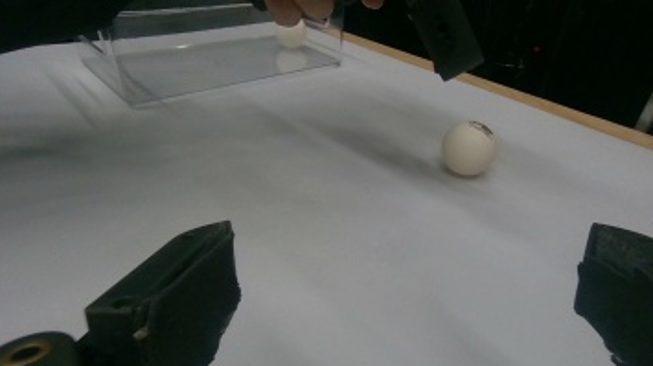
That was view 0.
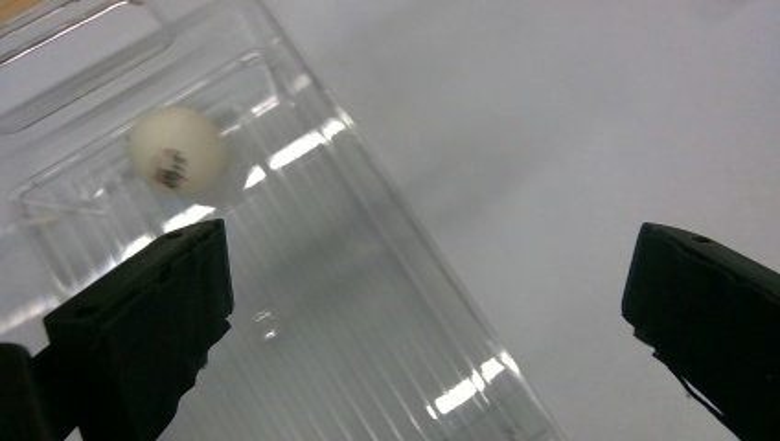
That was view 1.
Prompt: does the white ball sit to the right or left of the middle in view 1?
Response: left

